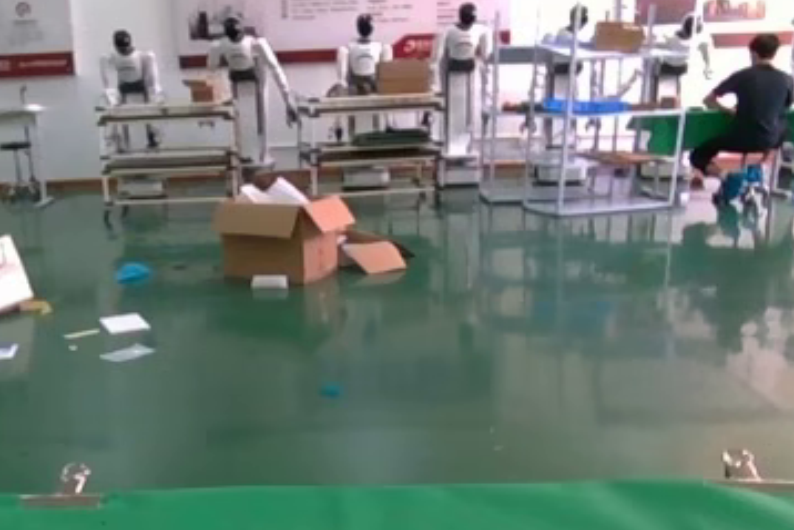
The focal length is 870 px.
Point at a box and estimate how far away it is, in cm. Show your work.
Location: (269, 238)
Endpoints: (223, 242), (336, 240)
Size in pixels = √((336 - 223)² + (242 - 240)²) = 113 px
Real size ≈ 57.4 cm
Distance = focal length × real size / size in pixels = 870 × 57.4 / 113 = 441.9 cm
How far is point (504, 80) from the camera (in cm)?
674.2
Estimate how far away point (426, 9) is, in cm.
683.8
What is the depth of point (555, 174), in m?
6.705
